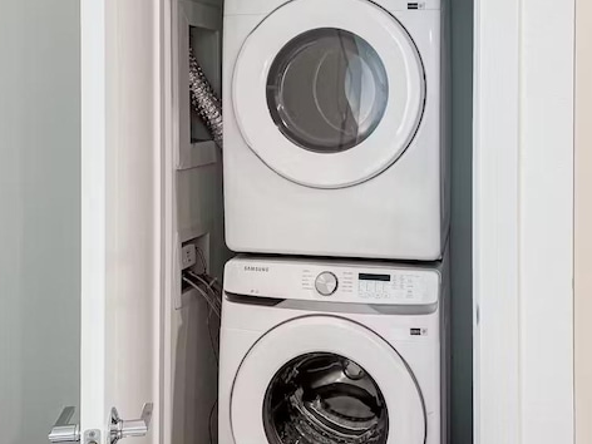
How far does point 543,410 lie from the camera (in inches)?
62.2

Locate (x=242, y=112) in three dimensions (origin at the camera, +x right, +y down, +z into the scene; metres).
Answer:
(-0.14, -0.28, 2.05)

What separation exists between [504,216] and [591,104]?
276 mm

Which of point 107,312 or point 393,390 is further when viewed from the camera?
point 393,390

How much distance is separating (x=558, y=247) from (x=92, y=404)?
0.92 meters

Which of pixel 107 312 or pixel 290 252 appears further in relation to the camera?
pixel 290 252

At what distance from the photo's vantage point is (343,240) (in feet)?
6.68

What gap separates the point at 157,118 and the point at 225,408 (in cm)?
77

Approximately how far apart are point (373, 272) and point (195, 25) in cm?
85

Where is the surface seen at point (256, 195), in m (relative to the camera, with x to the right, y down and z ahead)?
(-0.10, -0.07, 2.08)

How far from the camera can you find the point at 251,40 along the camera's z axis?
80.1 inches

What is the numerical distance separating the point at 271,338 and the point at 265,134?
0.51 metres

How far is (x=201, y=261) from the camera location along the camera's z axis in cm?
233

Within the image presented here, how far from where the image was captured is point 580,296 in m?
1.57

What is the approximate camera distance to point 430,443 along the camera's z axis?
193 cm

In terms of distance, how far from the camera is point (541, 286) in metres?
1.57

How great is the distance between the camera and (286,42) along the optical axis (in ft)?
6.60

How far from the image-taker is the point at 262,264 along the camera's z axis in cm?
207

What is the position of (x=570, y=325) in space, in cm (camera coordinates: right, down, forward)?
(54, 20, 156)

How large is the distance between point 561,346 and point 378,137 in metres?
0.69

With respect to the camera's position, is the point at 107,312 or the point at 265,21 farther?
the point at 265,21
